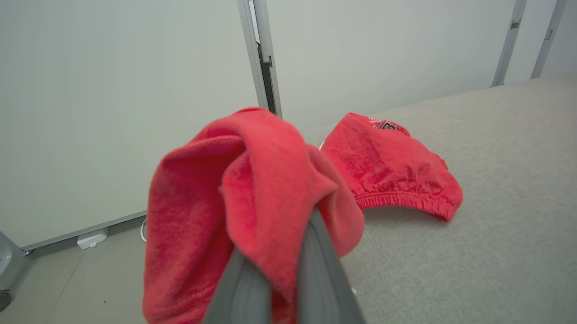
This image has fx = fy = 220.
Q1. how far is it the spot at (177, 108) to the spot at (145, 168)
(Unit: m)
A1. The distance is about 0.240 meters.

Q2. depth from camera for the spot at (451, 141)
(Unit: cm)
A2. The camera is 37.2 centimeters from the spot at (451, 141).

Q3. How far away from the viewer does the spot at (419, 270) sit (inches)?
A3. The spot at (419, 270) sits about 8.4 inches away.

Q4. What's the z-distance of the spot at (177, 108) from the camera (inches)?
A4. Around 26.1 inches.

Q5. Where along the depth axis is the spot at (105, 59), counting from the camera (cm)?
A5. 55.0 centimeters, roughly.

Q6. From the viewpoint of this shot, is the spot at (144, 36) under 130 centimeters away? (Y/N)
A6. Y

